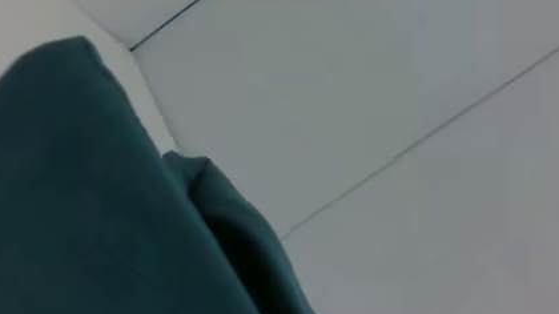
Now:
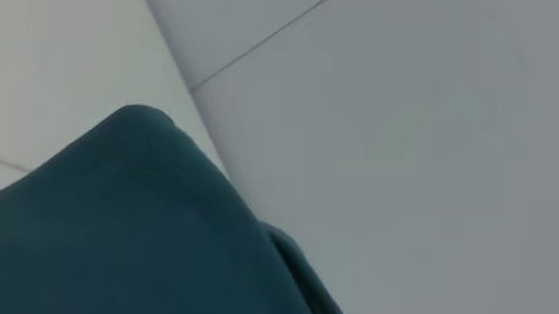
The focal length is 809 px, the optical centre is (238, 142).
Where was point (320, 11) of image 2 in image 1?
[348, 198]
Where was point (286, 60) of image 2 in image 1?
[320, 241]
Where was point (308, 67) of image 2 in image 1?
[339, 247]
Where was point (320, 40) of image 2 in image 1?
[349, 224]
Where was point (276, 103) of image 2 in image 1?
[312, 279]
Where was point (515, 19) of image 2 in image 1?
[516, 209]
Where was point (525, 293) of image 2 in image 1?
out of view
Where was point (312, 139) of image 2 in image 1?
[345, 312]
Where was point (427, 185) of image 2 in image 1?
out of view
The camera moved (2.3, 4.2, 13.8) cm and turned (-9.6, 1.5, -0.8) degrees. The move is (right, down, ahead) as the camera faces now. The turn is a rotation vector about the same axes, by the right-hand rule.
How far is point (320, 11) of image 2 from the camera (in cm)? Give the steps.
In image 1: (348, 198)
Lens distortion: small
Corrected for the turn = (348, 198) rotated by (9.6, -1.5, 0.8) degrees = (327, 64)
Disparity in y = 64 - 11 = 53 px
Pixels from centre = 64 - 142 = -78 px
Depth = (focal length * move down - pixels from centre * move ahead) / disparity = (809 * 4.2 - (-78) * 13.8) / 53 = (3397.8 - (-1076.4)) / 53 = 4474.2 / 53 = 84.4 cm
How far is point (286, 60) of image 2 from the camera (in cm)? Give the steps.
In image 1: (320, 241)
Lens distortion: small
Corrected for the turn = (320, 241) rotated by (9.6, -1.5, 0.8) degrees = (298, 106)
Disparity in y = 106 - 60 = 46 px
Pixels from centre = 106 - 142 = -36 px
Depth = (focal length * move down - pixels from centre * move ahead) / disparity = (809 * 4.2 - (-36) * 13.8) / 46 = (3397.8 - (-496.8)) / 46 = 3894.6 / 46 = 84.7 cm
